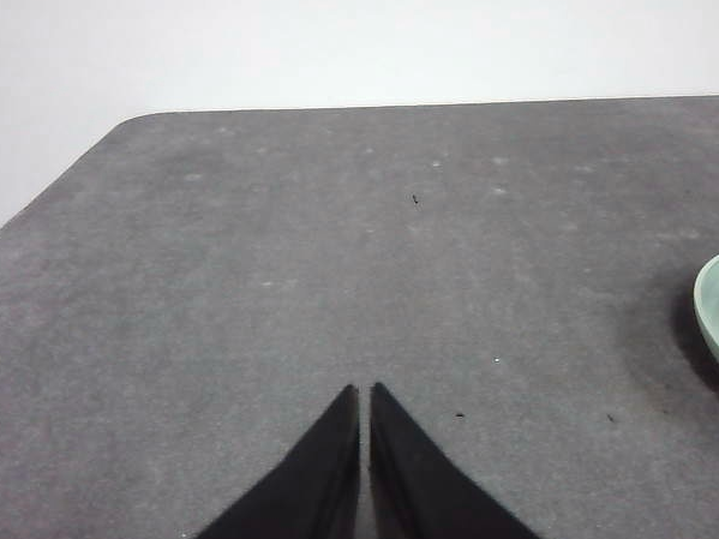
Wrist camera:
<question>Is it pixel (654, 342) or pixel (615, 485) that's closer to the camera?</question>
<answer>Pixel (615, 485).</answer>
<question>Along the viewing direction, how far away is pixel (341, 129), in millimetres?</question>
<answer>About 629 mm.</answer>
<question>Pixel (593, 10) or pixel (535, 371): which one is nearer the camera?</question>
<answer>Pixel (535, 371).</answer>
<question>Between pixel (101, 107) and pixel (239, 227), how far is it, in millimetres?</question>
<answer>About 374 mm.</answer>
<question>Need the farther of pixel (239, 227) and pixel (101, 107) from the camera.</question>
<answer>Pixel (101, 107).</answer>
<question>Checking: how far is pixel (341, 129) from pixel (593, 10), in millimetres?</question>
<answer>About 329 mm.</answer>
